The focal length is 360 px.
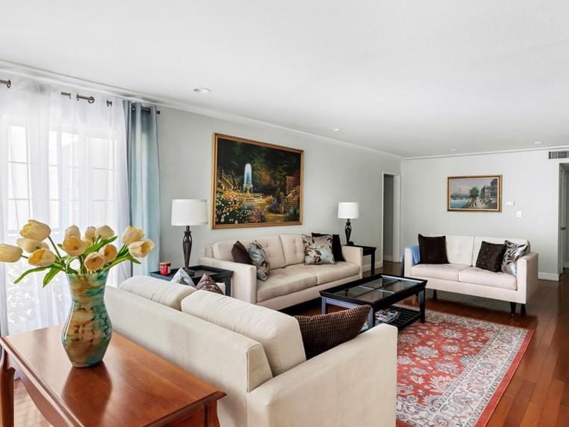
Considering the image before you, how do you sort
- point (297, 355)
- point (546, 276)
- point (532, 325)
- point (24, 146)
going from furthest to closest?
1. point (546, 276)
2. point (532, 325)
3. point (24, 146)
4. point (297, 355)

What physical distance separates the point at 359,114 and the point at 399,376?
112 inches

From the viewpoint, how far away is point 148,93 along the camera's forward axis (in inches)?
143

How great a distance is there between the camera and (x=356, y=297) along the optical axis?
11.6 ft

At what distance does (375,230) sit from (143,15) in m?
5.67

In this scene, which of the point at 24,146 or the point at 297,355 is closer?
the point at 297,355

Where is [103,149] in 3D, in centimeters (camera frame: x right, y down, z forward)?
(-165, -58, 349)

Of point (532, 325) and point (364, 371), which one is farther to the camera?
point (532, 325)

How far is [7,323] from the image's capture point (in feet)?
9.74

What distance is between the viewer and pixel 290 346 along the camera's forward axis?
1.43 m

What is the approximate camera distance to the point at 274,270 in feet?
14.8

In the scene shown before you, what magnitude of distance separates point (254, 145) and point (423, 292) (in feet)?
9.08

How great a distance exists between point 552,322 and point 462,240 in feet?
5.09

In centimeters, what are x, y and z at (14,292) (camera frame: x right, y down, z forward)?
(-213, 63, 302)

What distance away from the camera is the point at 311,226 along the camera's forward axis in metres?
5.68

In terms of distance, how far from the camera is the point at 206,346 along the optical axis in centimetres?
140

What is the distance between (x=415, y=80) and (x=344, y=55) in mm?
819

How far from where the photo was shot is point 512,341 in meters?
3.27

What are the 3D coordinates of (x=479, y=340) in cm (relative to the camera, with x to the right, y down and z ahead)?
(187, 121, 330)

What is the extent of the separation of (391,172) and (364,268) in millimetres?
2193

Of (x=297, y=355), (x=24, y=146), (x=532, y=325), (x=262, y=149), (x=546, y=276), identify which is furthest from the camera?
(x=546, y=276)

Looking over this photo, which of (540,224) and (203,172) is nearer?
(203,172)

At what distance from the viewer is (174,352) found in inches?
61.7
